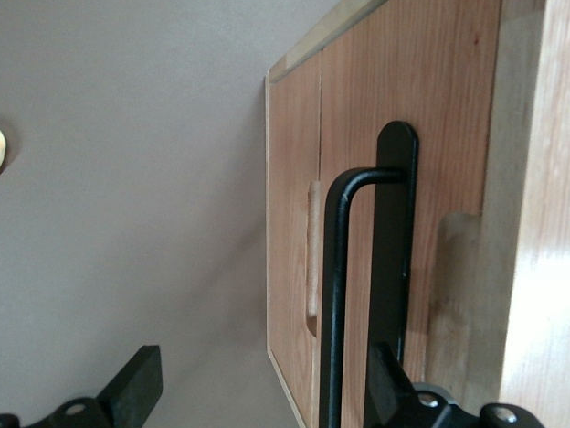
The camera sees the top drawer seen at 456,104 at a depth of 13 centimetres.
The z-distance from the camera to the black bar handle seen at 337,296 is 15 centimetres.
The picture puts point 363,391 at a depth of 19 centimetres.
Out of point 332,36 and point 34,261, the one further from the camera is point 34,261.
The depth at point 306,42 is 25 centimetres.
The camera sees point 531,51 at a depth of 10 centimetres.
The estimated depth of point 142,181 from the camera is 36 centimetres.
